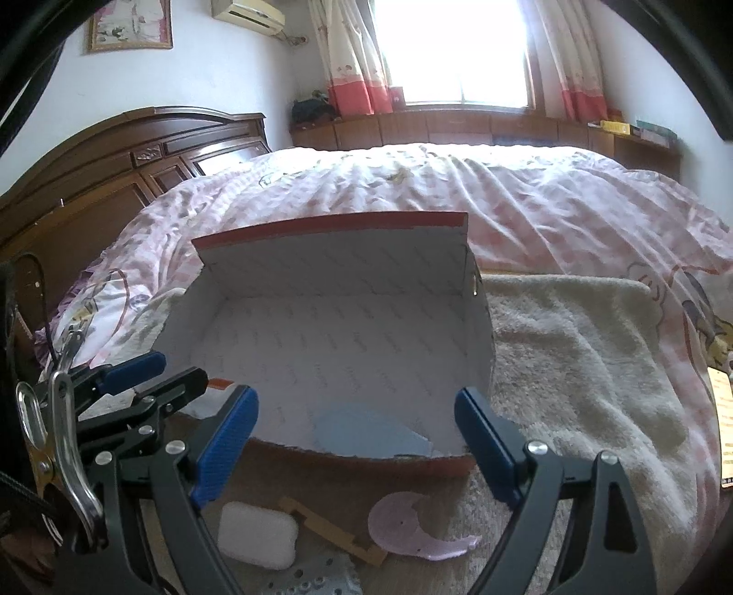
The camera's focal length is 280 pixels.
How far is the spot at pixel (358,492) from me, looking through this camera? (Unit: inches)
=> It's roughly 6.0 inches from the lens.
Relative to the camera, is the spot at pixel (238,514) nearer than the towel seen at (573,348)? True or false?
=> true
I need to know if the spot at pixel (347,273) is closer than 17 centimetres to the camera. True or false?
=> false
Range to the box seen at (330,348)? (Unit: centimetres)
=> Approximately 23.8 centimetres.
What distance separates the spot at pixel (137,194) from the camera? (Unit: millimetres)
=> Its depth is about 777 millimetres.
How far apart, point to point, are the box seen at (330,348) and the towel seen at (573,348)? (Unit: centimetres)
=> Estimated: 21.0 centimetres.
